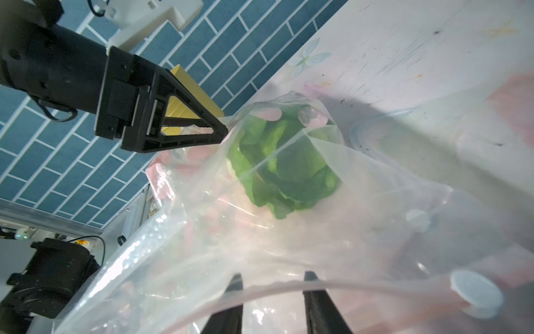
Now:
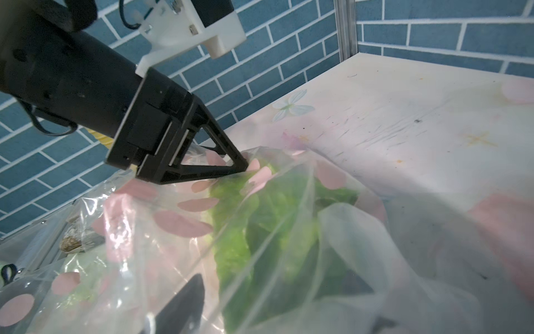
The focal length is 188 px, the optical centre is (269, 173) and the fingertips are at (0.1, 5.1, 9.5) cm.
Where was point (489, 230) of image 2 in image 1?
[506, 108]
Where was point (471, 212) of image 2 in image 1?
[490, 98]
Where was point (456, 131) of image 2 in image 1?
[477, 29]
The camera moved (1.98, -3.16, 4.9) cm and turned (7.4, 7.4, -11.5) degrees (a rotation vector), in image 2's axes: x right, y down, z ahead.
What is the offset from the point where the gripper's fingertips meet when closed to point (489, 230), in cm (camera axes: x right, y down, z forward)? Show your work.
Match in image 1: (506, 108)
Lens distortion: small, but non-square pixels can throw off triangulation
Depth ≈ 14.4 cm
Right of the camera ≈ 16.9 cm
Down from the camera ≈ 4.1 cm
From the fingertips = (right, down, depth) - fingertips = (16.9, 4.1, 14.4) - (0.1, 5.1, 9.5) = (16.8, -1.0, 4.9) cm
Between the fingers? no
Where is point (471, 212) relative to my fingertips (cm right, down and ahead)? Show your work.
Match in image 1: (490, 98)
Lens distortion: small, but non-square pixels can throw off triangulation
Depth ≈ 15.7 cm
Right of the camera ≈ 16.9 cm
Down from the camera ≈ 3.0 cm
From the fingertips = (right, down, depth) - fingertips = (16.9, 3.0, 15.7) - (0.1, 5.1, 9.5) = (16.8, -2.1, 6.2) cm
Between the fingers? no
